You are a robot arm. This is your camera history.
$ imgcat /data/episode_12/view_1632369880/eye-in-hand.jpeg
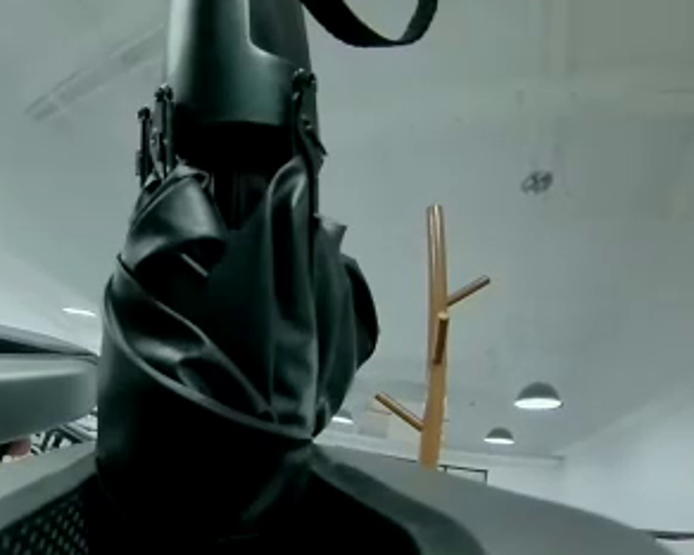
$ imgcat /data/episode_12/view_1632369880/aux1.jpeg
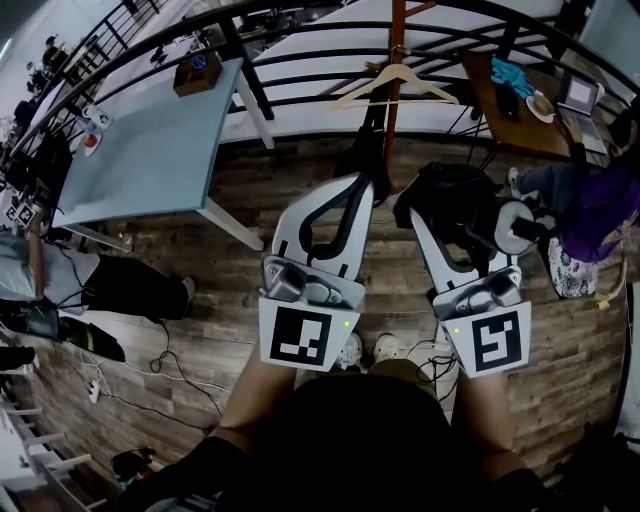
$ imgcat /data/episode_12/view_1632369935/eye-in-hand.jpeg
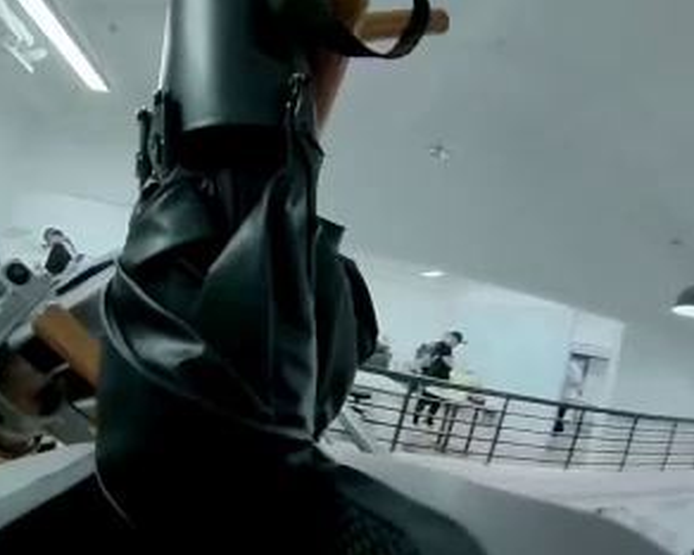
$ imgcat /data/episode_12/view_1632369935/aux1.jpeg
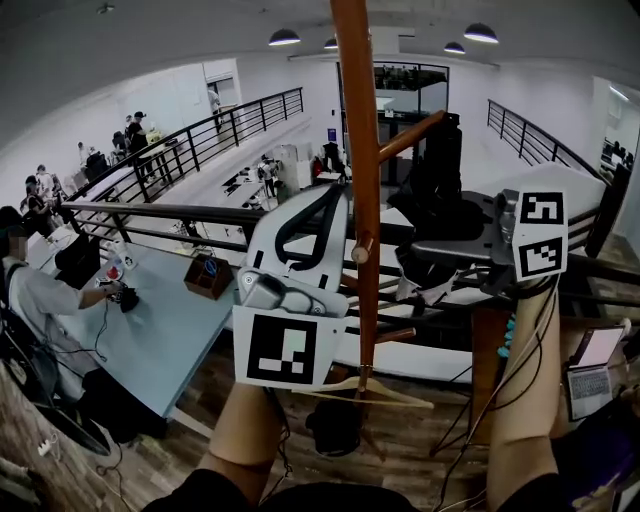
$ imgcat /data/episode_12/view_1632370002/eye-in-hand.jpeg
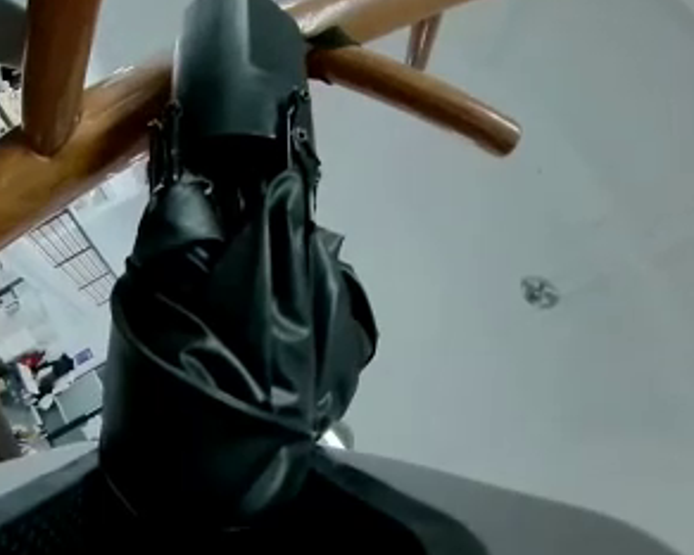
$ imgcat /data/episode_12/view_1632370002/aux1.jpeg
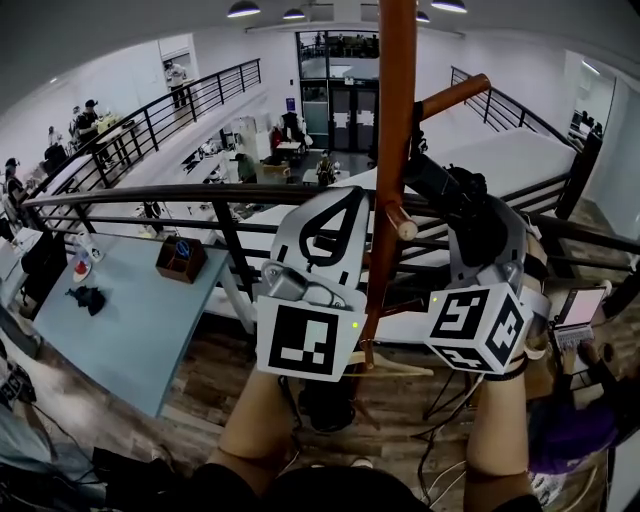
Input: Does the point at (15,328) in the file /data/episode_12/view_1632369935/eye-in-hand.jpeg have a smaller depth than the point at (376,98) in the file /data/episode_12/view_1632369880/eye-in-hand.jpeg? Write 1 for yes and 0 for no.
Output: 1
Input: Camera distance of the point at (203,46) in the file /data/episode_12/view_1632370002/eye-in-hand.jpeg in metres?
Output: 0.08 m.
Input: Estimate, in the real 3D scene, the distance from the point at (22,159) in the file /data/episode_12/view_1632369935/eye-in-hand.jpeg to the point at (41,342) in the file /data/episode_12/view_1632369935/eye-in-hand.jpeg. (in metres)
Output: 4.59 m.
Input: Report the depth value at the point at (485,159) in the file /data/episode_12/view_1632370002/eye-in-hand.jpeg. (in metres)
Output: 2.40 m.
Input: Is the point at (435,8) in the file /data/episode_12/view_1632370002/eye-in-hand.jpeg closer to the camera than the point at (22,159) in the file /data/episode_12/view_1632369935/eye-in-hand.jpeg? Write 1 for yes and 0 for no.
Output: 1
